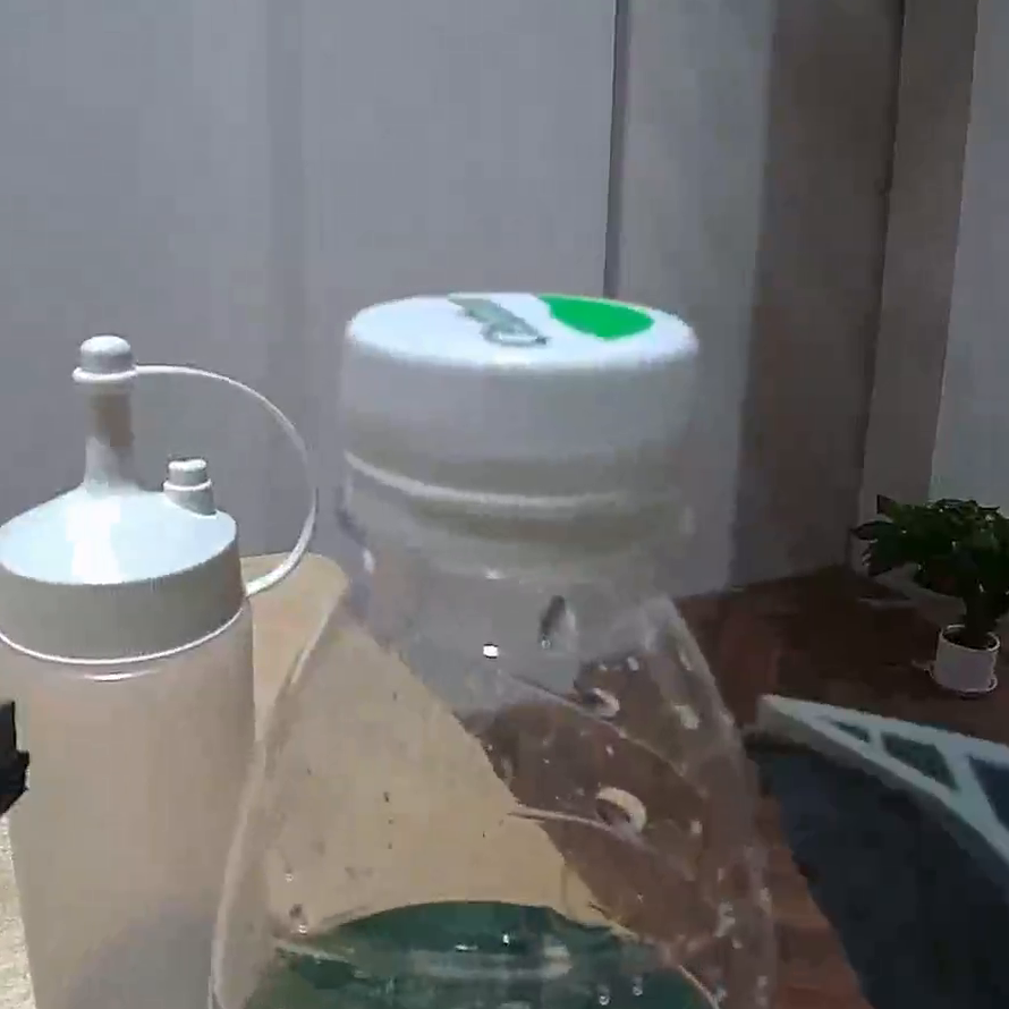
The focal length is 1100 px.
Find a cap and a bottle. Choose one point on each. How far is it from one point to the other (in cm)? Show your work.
Cap: pixel (120, 566), depth: about 19.5 cm
Bottle: pixel (493, 925), depth: about 9.5 cm
Gap in the image plane: about 6.1 cm
Depth gap = 19.5 - 9.5 = 10.0 cm
Straight-line distance = sqrt(gap in the image plane^2 + depth gap^2) = sqrt(6.1^2 + 10.0^2) = 11.7 cm
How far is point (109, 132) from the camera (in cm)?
158.9
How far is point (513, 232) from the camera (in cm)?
166.2
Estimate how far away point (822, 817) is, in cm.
9.7
